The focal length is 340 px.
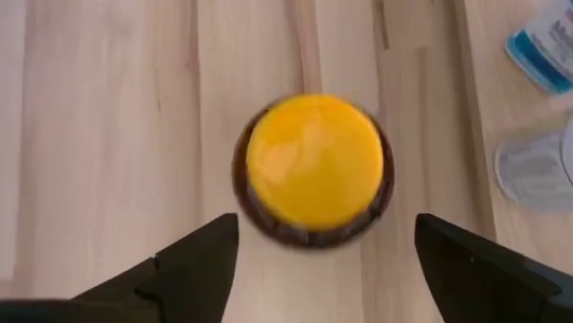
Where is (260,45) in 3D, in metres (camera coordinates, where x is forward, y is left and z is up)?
(0.268, 0.020, 0.090)

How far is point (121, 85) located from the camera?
0.27 meters

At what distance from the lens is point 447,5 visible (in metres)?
0.26

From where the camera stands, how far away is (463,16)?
22.4 centimetres

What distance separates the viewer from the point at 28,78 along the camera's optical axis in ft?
0.90

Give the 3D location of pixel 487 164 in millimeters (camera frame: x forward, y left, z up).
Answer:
(207, -124, -2)

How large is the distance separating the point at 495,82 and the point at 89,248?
0.30 m

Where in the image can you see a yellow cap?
(314,165)

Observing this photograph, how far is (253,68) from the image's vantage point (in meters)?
0.27

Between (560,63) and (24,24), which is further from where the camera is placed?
(24,24)

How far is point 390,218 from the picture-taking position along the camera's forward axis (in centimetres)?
24.3

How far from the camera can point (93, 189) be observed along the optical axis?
0.849 ft

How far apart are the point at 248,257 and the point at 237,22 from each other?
0.18m

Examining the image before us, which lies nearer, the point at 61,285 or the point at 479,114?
the point at 479,114

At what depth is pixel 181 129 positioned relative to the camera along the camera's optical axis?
26.1 cm

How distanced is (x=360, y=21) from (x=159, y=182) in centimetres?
19.6

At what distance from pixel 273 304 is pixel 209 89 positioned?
0.17m
